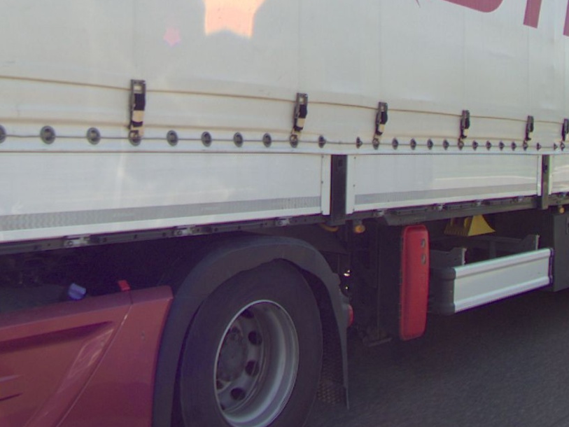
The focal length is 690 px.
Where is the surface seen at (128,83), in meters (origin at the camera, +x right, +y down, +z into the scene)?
(-0.60, -0.48, 2.58)

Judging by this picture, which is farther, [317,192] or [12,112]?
[317,192]

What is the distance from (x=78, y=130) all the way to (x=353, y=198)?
1641mm

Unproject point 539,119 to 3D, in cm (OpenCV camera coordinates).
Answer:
(185, -69, 555)

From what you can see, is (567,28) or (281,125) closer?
(281,125)

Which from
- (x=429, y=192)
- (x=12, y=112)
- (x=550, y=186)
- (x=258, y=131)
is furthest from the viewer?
(x=550, y=186)

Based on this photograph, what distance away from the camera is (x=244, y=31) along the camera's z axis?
3072 mm

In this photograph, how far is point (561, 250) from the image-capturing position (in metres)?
6.13

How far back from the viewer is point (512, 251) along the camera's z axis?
20.3ft

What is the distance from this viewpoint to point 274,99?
3267mm

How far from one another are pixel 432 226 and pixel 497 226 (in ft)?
2.27

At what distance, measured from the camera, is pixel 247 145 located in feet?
10.4

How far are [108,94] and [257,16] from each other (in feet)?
2.97

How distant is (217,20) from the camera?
2.91 m

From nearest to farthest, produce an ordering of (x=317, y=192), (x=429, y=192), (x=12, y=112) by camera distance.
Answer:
1. (x=12, y=112)
2. (x=317, y=192)
3. (x=429, y=192)

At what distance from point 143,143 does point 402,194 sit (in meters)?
1.85

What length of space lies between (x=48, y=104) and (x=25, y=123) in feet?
0.38

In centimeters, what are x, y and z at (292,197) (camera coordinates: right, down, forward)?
(2, -8, 327)

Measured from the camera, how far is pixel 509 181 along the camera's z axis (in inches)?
206

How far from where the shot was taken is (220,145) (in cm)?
304

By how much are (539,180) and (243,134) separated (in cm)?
319

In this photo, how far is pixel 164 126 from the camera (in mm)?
2799

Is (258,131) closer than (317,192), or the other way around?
(258,131)
